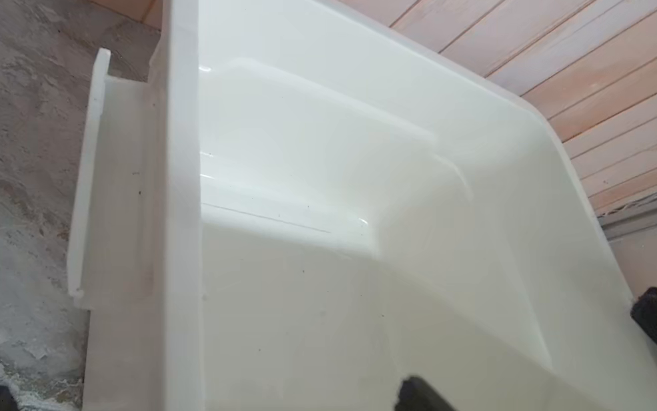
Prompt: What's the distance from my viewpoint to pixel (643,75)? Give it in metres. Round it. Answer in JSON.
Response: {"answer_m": 0.60}

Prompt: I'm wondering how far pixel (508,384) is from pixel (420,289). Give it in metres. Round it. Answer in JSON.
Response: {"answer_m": 0.09}

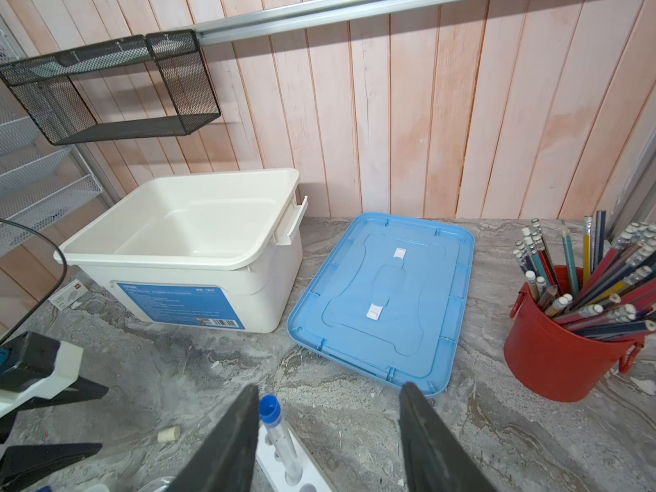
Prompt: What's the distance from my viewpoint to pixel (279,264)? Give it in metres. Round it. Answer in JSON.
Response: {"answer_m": 0.42}

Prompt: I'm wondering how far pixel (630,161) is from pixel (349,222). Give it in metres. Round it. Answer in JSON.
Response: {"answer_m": 0.50}

